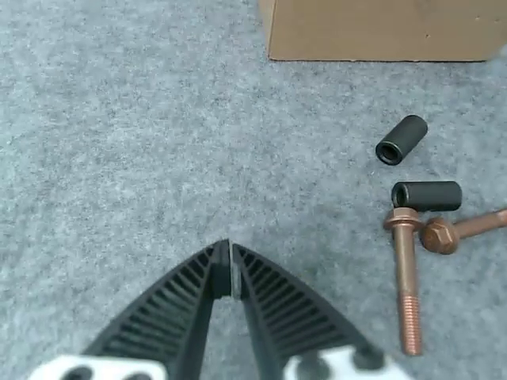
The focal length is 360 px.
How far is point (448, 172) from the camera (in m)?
0.23
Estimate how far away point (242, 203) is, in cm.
20.9
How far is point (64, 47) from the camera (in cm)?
26.6
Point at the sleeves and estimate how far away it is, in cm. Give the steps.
Position in the image: (402, 140)
Endpoints: (381, 161), (421, 118)
Span in the image = √((421 - 381)² + (161 - 118)²) = 59 px
Real span ≈ 3.8 cm
Depth = focal length × real span / span in the image = 360 × 3.8 / 59 = 23.2 cm
